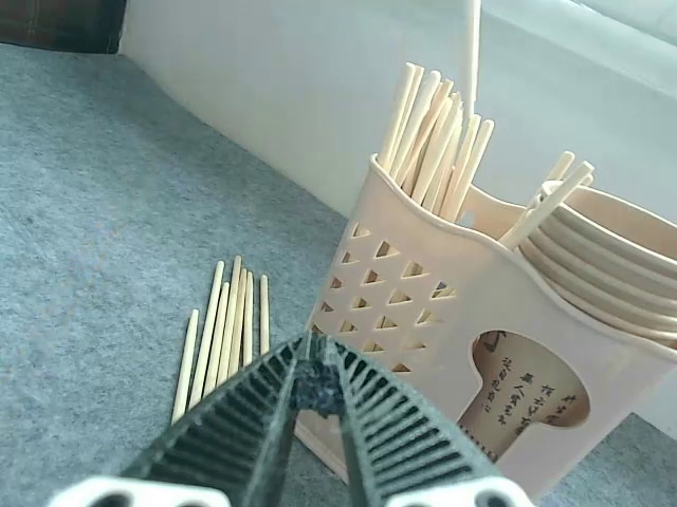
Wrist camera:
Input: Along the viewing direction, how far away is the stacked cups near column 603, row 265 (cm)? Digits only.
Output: 16.2
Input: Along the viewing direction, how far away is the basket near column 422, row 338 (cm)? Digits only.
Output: 21.3
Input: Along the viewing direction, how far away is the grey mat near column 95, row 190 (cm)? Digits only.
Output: 39.3
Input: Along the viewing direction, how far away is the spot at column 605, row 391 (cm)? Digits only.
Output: 17.7
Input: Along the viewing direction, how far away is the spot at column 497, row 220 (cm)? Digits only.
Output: 24.9
